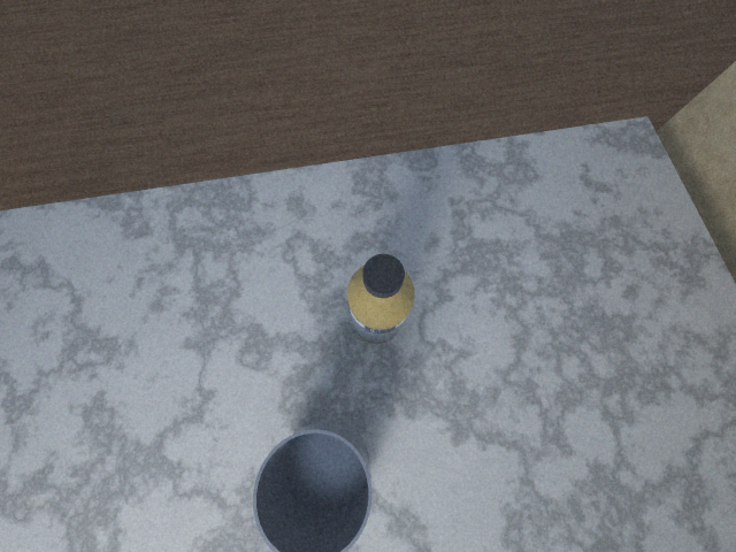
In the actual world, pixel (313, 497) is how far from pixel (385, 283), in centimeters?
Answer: 25.4 centimeters
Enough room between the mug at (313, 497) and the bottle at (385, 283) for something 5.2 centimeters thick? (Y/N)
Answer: Y
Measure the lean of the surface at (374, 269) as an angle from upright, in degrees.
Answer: 90°
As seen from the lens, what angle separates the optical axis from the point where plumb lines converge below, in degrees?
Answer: 18°
